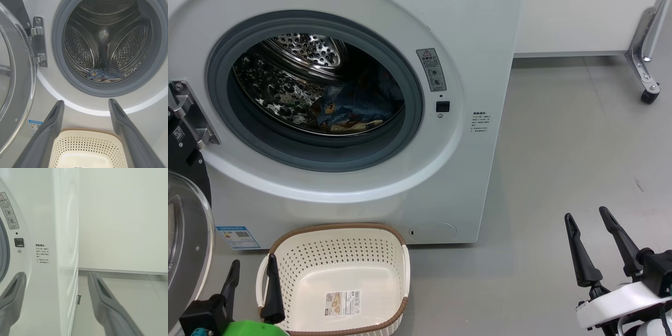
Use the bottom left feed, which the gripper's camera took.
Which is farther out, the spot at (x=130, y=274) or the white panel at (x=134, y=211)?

The spot at (x=130, y=274).

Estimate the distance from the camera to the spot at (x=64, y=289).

41.9 centimetres.

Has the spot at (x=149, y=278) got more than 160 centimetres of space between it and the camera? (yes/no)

No.

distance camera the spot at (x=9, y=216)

34.6 centimetres.

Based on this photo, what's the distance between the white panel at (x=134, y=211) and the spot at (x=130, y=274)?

46.8 centimetres.

